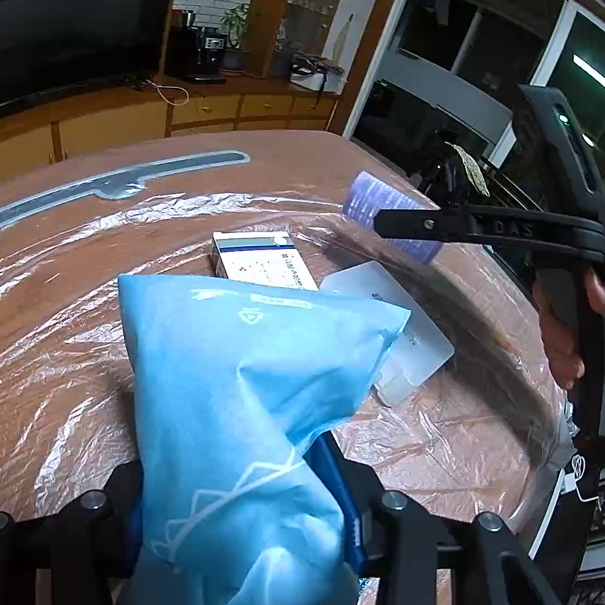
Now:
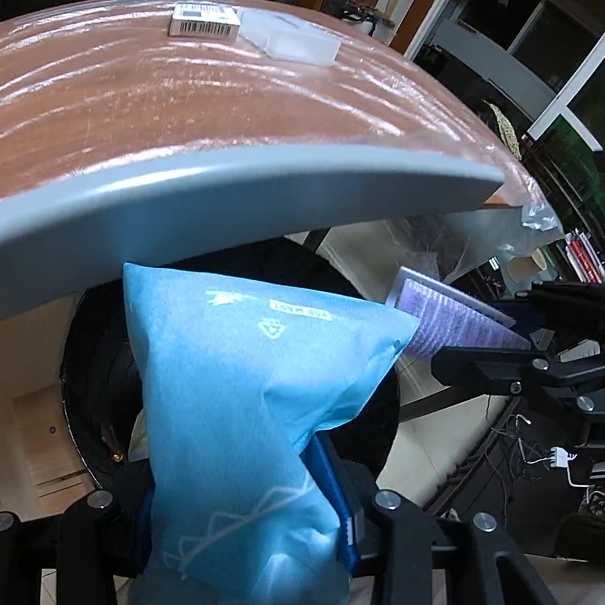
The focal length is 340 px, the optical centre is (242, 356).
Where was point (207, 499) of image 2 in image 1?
moved
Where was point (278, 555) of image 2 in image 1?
moved
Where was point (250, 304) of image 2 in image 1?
moved
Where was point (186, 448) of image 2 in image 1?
moved
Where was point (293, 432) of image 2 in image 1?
moved
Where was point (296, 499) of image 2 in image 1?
moved
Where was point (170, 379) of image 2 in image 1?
moved
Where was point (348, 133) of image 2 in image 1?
hidden
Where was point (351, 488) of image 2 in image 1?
on the gripper
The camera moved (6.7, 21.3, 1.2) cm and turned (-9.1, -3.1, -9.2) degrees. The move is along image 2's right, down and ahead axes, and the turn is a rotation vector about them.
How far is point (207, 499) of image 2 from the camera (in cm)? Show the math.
In image 1: it moved, so can't triangulate
Depth by eye ≈ 7.0 cm
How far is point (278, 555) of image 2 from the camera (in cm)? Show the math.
In image 1: it moved, so can't triangulate
Depth by eye ≈ 6.9 cm
